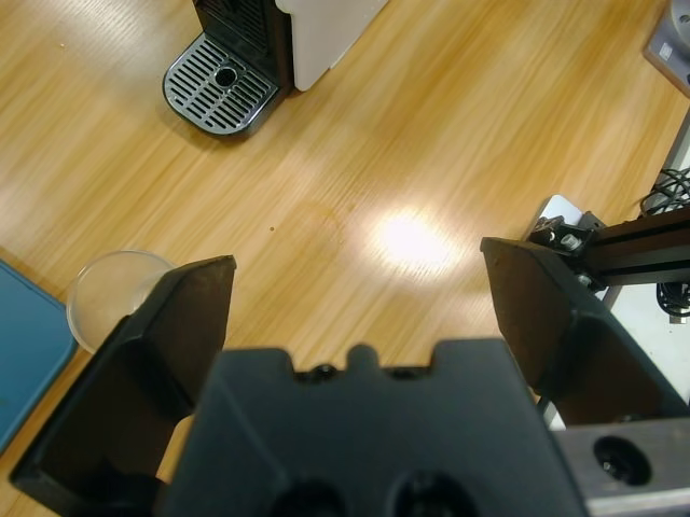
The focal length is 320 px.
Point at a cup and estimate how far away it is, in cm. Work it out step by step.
Pixel: (114, 295)
Edges: (70, 329), (146, 251)
Apparent size = sqrt((146 - 70)**2 + (329 - 251)**2) = 109 px
Real size ~ 6.7 cm
Distance from the camera = focal length * real size / apparent size = 320 * 6.7 / 109 = 19.7 cm
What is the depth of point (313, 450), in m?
0.043
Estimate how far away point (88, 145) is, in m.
0.283
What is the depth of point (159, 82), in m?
0.297
